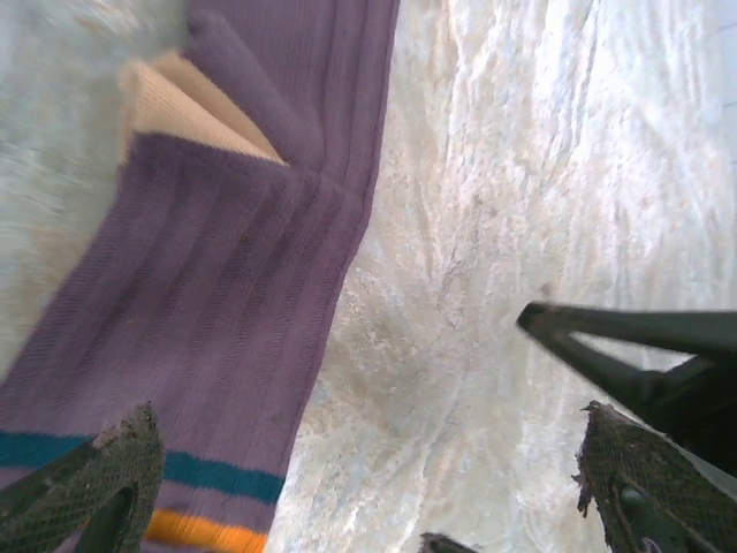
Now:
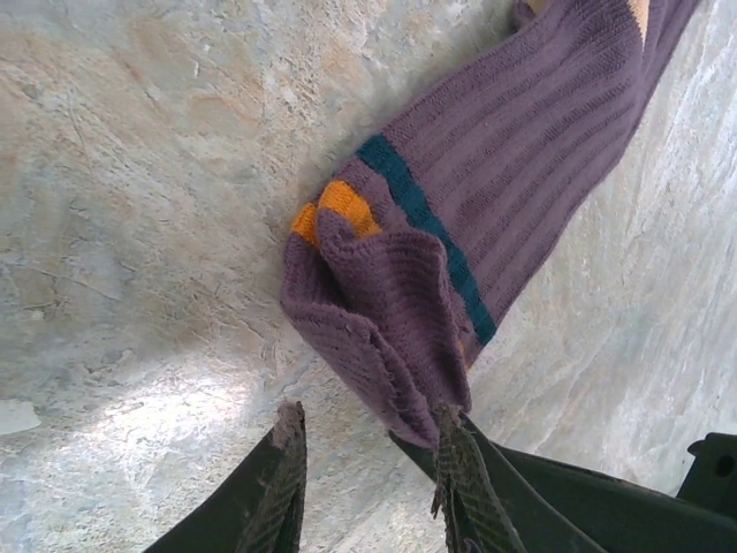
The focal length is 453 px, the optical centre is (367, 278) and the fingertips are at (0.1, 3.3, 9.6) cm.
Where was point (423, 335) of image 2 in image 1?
out of view
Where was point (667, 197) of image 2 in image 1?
[481, 210]
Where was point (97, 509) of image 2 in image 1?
out of view
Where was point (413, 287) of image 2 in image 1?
out of view
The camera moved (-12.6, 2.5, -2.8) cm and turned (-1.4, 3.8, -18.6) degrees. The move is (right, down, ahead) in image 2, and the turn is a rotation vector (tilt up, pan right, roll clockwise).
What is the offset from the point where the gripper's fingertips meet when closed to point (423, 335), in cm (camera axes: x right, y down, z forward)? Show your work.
Match in image 1: out of view, so can't triangulate
Estimated depth ≈ 13.7 cm
Right of the camera = (x − centre x) × depth ÷ focal length = (423 − 367) × 13.7 ÷ 453 = 1.7 cm
Down from the camera = (y − centre y) × depth ÷ focal length = (335 − 278) × 13.7 ÷ 453 = 1.7 cm
Offset = (right, down, depth) − fingertips = (1.7, 1.7, 13.7) − (0.1, 3.3, 9.6) = (1.6, -1.6, 4.1) cm
Is that point where the fingertips would close? no
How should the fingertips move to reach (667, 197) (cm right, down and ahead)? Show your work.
Match in image 1: (481, 210)
Lens distortion: small
With the camera's turn undone = (481, 210) rotated by (1.4, -3.8, 18.6) degrees = (468, 235)
Shift in x = 468 − 667 = -199 px
Pixels from centre = 468 − 367 = 101 px
Depth = (focal length × move right − pixels from centre × move ahead) ÷ shift = (453 × (-12.6) − 101 × (-2.8)) ÷ (-199) = (-5707.8 − (-282.8)) ÷ (-199) = -5425 ÷ (-199) = 27.3 cm
Right of the camera ≈ 18.3 cm
Down from the camera ≈ -4.9 cm
Offset = (right, down, depth) − fingertips = (18.3, -4.9, 27.3) − (0.1, 3.3, 9.6) = (18.2, -8.2, 17.7) cm
Is that point where the fingertips would close? no
